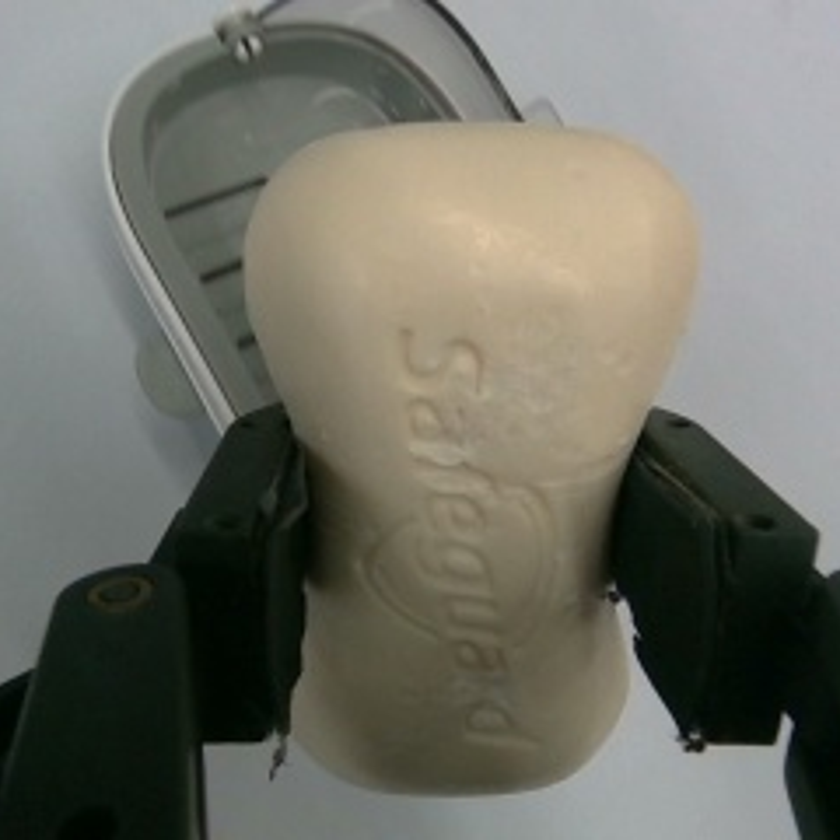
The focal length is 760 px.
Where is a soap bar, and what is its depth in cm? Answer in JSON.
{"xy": [470, 253], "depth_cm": 7.5}
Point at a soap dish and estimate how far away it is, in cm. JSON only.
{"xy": [309, 68], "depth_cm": 18.0}
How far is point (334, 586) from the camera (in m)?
0.091
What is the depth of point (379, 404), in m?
0.081
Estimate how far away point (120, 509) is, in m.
0.195
